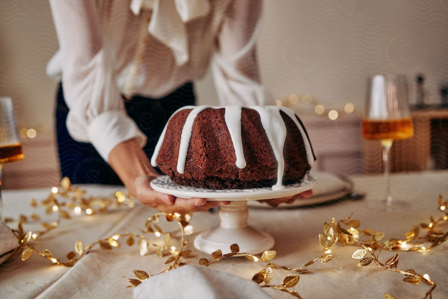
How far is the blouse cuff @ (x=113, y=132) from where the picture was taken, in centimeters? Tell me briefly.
Close to 80.5 centimetres.
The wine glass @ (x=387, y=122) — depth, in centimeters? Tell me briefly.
About 93.8 centimetres from the camera.
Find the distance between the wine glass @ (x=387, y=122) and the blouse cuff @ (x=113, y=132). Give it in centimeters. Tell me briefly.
Roughly 53.4 centimetres.
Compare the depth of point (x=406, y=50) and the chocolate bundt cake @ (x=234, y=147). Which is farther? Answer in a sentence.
Point (x=406, y=50) is the farther one.
